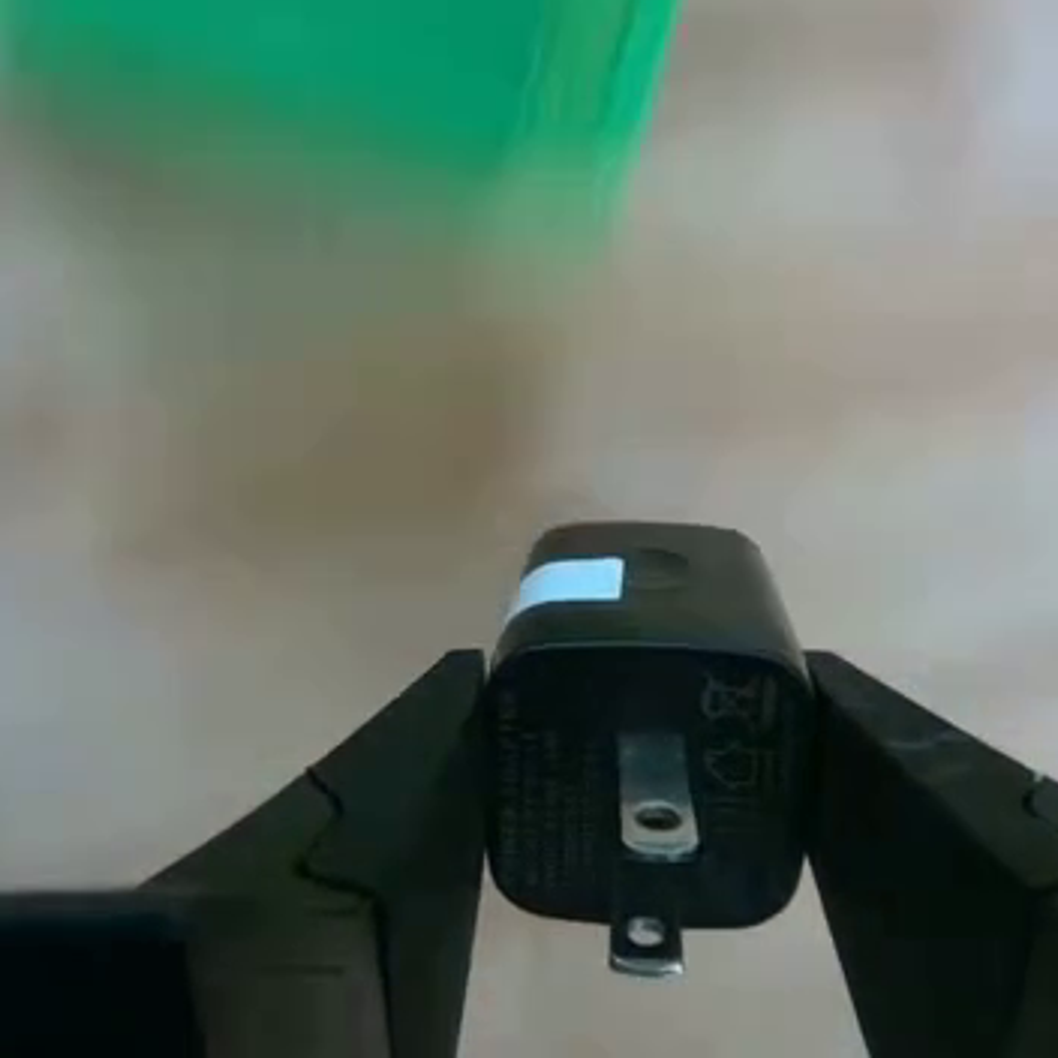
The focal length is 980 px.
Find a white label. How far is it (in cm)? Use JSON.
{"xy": [575, 578], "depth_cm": 10.2}
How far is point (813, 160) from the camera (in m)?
0.184
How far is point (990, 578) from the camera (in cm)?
19.9
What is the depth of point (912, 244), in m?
0.189
